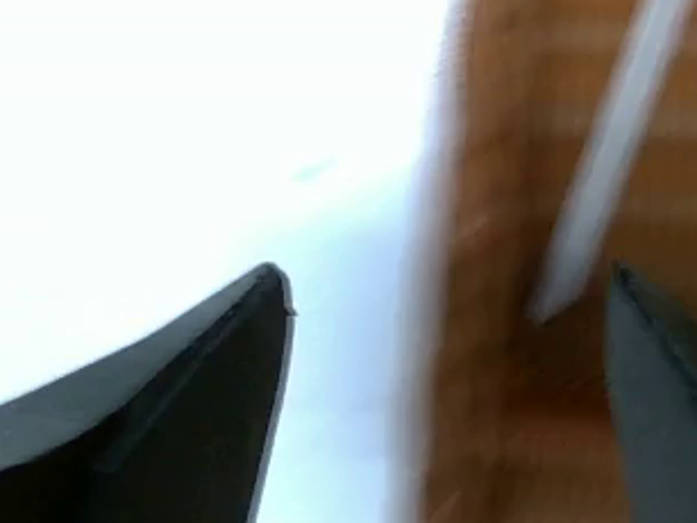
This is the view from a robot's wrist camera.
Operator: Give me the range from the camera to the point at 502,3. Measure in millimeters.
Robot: 257 mm.
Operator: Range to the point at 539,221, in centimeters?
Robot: 26.5 cm.
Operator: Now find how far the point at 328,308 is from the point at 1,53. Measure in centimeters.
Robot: 13.2 cm.
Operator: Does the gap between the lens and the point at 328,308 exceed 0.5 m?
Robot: No.
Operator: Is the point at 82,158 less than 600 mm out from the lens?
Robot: Yes.
